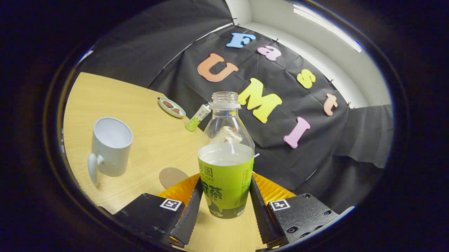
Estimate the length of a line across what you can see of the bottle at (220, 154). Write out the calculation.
Real size ≈ 5.6 cm
Edge pixels: (197, 152), (253, 157)
Apparent size = sqrt((253 - 197)^2 + (157 - 152)^2) = 56 px
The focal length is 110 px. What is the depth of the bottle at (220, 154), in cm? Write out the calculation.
Depth = focal length * real size / apparent size = 110 * 5.6 / 56 = 11.0 cm
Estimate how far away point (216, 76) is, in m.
0.817
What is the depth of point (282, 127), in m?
0.794
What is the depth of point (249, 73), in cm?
81.4
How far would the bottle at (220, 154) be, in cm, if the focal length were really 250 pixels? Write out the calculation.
Depth = focal length * real size / apparent size = 250 * 5.6 / 56 = 25.0 cm
